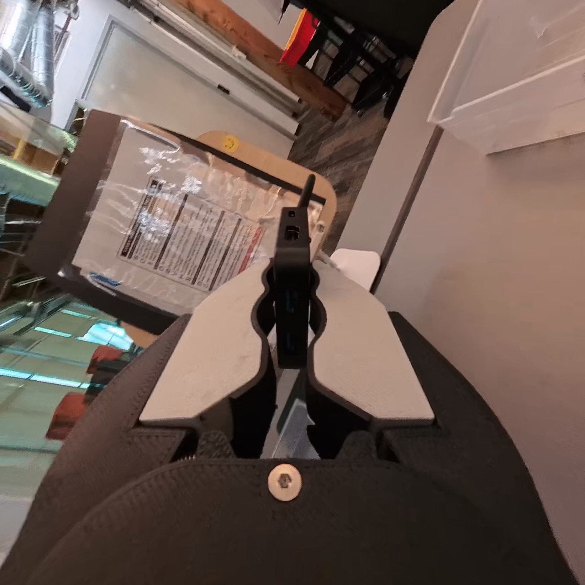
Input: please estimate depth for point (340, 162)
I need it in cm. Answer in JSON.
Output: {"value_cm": 249.8}
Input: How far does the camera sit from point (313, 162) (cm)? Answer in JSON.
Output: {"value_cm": 310.6}
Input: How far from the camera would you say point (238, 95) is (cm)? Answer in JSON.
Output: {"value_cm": 361.9}
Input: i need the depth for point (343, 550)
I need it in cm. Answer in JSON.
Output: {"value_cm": 4.4}
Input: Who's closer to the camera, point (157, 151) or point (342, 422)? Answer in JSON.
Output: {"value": "point (342, 422)"}
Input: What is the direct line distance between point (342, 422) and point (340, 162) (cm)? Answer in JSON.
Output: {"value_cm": 273.7}
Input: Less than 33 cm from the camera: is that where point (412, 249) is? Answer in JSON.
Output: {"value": false}
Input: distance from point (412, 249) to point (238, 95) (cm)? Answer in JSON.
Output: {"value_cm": 413.5}
